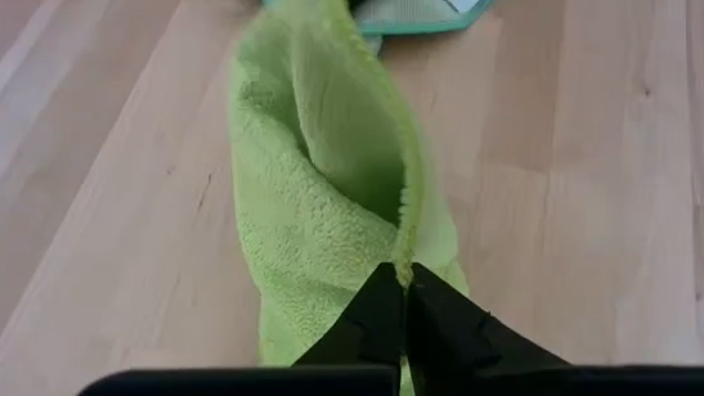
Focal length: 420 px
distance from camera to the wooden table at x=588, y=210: 26.0 cm
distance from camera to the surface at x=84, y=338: 22.3 cm
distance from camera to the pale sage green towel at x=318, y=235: 14.5 cm
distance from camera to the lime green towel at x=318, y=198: 14.4 cm
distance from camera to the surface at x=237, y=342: 22.4 cm
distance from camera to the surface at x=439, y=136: 27.7 cm
